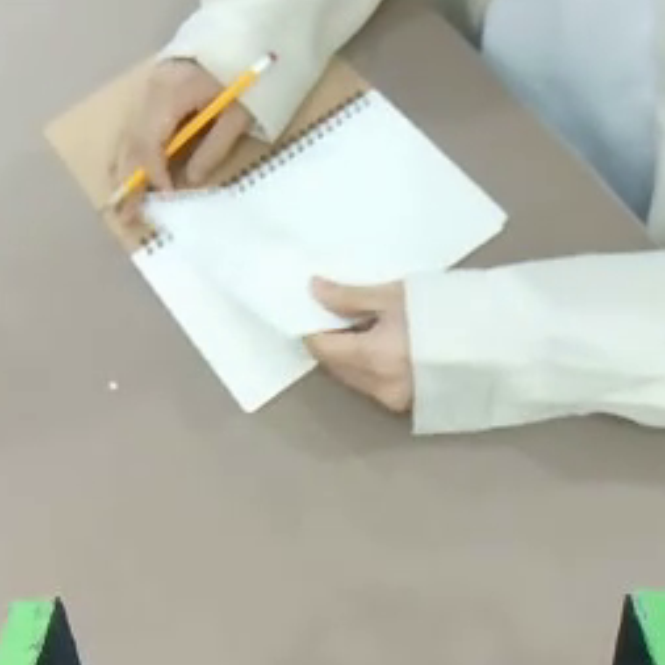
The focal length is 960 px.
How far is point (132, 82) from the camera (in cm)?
66.4
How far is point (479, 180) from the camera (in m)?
0.638
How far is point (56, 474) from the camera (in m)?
0.573
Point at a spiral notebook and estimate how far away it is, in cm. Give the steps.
Pixel: (356, 201)
Edge pixels: (142, 275), (384, 99)
Apparent size = √((384 - 142)² + (275 - 99)²) = 299 px
Real size ≈ 20.9 cm
Distance = focal length · real size / apparent size = 960 · 20.9 / 299 = 67.1 cm
